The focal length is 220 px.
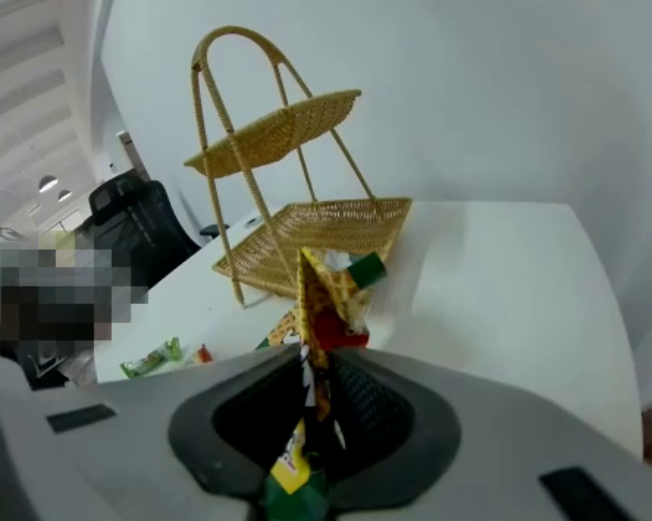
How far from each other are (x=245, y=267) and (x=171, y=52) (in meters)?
0.910

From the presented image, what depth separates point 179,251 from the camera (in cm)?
115.8

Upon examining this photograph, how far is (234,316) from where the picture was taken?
1.043 feet

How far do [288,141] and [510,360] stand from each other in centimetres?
27.2

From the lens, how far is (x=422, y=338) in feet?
0.688

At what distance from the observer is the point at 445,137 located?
0.348 metres

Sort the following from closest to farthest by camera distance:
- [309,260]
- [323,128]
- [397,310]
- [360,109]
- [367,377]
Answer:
1. [367,377]
2. [309,260]
3. [323,128]
4. [397,310]
5. [360,109]

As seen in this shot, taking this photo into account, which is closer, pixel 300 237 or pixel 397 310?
pixel 397 310

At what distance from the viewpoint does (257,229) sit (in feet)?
1.311

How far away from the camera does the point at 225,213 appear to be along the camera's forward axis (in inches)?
39.51

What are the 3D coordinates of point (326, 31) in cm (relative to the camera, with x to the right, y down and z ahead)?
(0.3, -46.0, 31.3)

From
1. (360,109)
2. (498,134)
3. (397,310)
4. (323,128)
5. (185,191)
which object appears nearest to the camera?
(323,128)

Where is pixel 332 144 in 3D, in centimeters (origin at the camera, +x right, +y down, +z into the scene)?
(1.6, -27.8, 48.8)

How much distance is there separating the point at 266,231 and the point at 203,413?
1.257 feet

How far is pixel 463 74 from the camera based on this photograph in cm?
26.0

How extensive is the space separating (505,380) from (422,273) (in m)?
0.156

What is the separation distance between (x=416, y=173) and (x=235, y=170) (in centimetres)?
36.6

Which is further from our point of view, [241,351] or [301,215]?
[301,215]

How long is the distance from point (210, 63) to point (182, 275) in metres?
0.643

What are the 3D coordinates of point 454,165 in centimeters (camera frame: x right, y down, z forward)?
(25.1, -18.0, 37.1)

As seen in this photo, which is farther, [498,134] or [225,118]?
[498,134]

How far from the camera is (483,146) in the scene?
317 millimetres

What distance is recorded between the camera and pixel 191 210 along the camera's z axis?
4.051 ft
